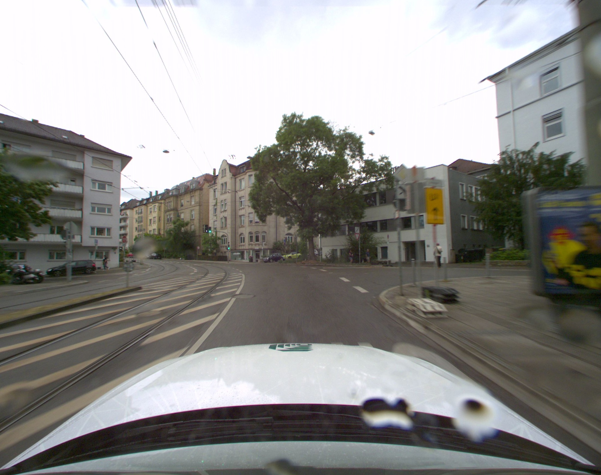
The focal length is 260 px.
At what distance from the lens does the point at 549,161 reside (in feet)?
67.8

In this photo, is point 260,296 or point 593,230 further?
point 260,296

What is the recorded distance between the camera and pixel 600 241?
4725 mm

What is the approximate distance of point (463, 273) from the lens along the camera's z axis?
13608 mm

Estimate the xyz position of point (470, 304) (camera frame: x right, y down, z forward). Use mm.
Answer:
(3802, 1486, 6128)

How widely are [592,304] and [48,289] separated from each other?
19105 millimetres

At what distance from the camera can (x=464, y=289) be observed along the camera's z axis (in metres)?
8.15

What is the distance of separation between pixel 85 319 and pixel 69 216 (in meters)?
30.9

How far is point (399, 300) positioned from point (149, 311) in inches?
250

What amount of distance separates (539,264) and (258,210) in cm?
3374

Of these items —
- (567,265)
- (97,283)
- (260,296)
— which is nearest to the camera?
(567,265)

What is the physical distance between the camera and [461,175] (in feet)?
96.9

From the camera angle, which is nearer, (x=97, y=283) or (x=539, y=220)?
(x=539, y=220)

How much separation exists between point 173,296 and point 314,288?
5029mm

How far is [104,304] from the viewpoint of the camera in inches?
292

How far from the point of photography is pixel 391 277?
1227 cm

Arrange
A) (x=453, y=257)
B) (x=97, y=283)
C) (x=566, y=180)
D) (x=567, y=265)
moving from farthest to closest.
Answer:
(x=453, y=257) > (x=566, y=180) > (x=97, y=283) > (x=567, y=265)

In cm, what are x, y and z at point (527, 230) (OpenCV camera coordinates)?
(391, -11, 480)

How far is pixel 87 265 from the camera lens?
89.7ft

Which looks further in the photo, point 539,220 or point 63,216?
point 63,216

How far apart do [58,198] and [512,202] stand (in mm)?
45234

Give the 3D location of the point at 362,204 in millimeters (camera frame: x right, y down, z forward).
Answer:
(6594, -3406, 28817)

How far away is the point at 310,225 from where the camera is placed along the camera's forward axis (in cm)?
2779
